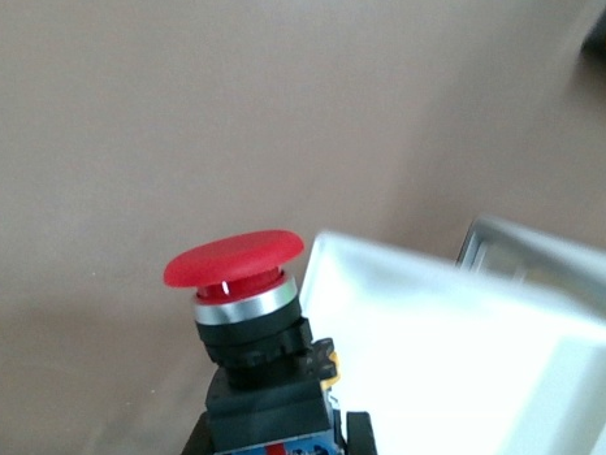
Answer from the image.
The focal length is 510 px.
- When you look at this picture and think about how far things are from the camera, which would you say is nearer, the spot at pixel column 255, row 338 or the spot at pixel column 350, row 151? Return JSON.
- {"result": "spot at pixel column 255, row 338"}
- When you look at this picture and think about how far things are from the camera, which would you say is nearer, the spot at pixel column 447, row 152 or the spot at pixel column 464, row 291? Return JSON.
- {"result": "spot at pixel column 464, row 291"}
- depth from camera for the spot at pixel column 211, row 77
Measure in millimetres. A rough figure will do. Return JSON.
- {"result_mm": 365}
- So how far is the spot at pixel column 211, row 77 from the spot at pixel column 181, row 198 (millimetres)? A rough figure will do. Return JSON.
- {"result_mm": 91}
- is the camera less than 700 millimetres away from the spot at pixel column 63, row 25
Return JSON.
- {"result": true}
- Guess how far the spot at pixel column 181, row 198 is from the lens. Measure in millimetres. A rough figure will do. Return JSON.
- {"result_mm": 384}
